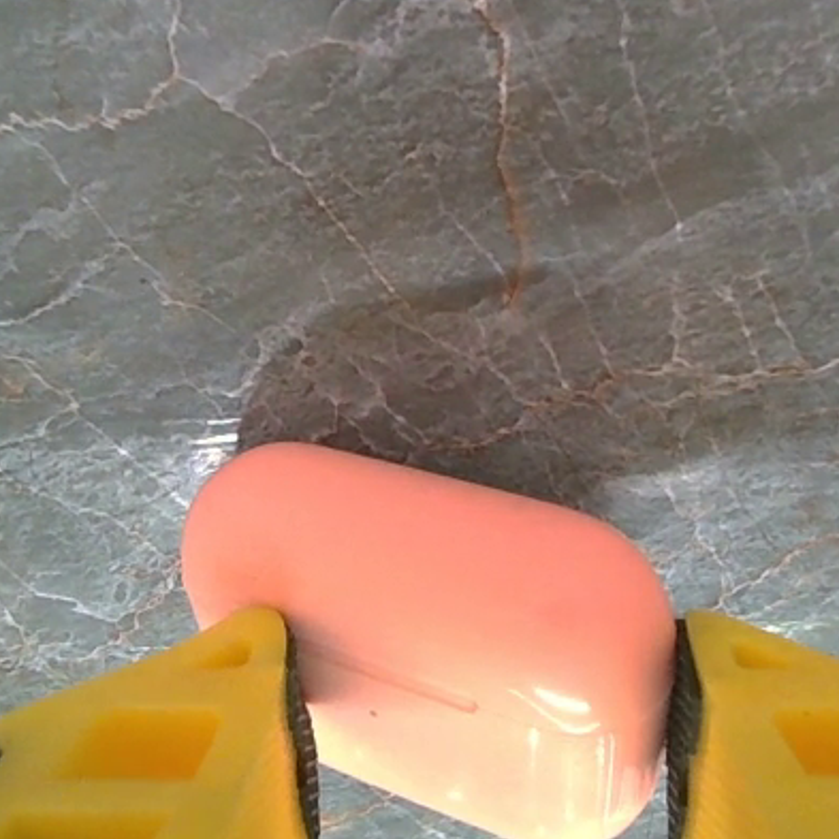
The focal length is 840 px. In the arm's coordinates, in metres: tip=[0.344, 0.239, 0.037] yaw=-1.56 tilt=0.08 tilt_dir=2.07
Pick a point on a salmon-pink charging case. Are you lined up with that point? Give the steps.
Salmon-pink charging case: pixel (485, 630)
Where the gripper would land: (500, 654)
Offset right in the picture ≈ -0.001 m
Offset up in the picture ≈ 0.013 m
Picture right, in the arm's axes = (cos(yaw), sin(yaw)) = (cos(-1.56), sin(-1.56)) = (0.011, -1.000)
Picture up, in the arm's axes = (-sin(yaw), cos(yaw)) = (1.000, 0.011)
Move = offset right × picture right + offset up × picture up = -0.001 × (0.011, -1.000) + 0.013 × (1.000, 0.011) = (0.013, 0.001) m
Goal = tip + move = (0.344, 0.239) + (0.013, 0.001) = (0.357, 0.240) m
Length of the move = √(0.013² + 0.001²) = 0.013 m
Lined up (within 0.02 m)? 0.013 < 0.02, so yes
